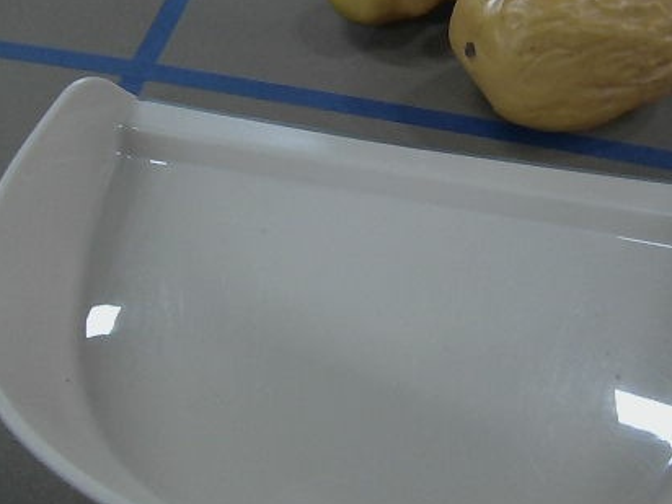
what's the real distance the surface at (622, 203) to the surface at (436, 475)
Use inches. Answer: ~5 in
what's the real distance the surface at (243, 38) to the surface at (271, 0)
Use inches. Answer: ~1 in
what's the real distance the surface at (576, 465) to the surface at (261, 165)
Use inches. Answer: ~6 in
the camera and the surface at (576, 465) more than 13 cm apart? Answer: yes
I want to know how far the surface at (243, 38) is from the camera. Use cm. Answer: ~32 cm
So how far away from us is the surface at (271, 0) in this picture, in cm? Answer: ~33 cm
